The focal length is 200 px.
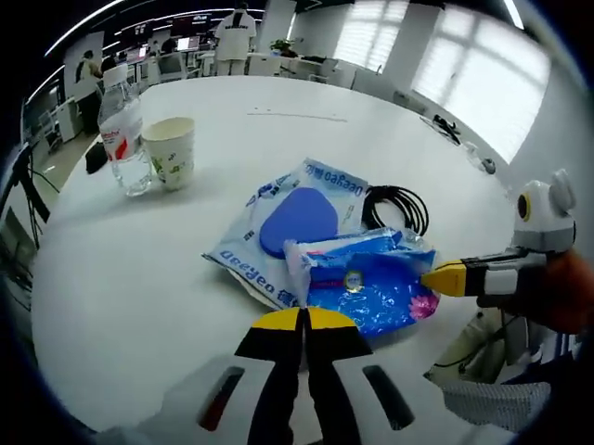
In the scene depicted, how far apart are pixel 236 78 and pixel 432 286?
1.019 meters

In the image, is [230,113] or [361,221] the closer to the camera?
[361,221]

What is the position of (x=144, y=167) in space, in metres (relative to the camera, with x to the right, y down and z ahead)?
(-0.206, -0.070, 0.185)

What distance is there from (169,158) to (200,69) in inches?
110.70

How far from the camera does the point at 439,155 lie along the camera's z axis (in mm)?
610

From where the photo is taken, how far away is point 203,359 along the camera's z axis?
118 millimetres

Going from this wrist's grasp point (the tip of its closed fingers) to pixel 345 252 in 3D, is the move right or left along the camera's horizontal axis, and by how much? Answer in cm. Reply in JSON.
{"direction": "right", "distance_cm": 3.8}

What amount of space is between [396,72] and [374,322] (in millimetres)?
3491

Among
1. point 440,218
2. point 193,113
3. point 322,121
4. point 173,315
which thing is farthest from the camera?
point 322,121

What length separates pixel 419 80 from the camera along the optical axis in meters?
1.893

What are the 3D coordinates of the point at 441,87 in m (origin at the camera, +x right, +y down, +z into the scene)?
(1.820, -1.764, 1.636)

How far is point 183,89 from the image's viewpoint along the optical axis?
52.9 centimetres

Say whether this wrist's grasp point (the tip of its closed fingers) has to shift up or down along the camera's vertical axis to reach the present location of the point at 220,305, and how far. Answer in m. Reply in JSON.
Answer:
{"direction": "down", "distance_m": 0.025}

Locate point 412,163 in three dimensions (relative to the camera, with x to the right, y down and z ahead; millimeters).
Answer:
(290, -153, 448)

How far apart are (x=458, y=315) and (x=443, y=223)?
18.5 centimetres

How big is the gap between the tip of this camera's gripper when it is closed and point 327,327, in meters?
0.043

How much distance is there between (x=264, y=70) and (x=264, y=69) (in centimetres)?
2.2

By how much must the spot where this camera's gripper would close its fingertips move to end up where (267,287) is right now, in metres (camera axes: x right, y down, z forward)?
(-0.028, 0.006, 0.035)

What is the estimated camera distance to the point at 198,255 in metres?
0.177

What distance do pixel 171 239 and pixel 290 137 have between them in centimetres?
29.2

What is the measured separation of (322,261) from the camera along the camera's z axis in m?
0.140

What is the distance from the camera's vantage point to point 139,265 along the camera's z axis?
0.149 meters

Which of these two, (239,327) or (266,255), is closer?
(239,327)

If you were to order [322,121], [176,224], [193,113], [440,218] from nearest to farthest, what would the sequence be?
[176,224], [440,218], [193,113], [322,121]

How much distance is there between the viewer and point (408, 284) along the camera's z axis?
0.513ft

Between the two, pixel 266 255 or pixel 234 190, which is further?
pixel 234 190

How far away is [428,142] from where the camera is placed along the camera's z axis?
688 millimetres
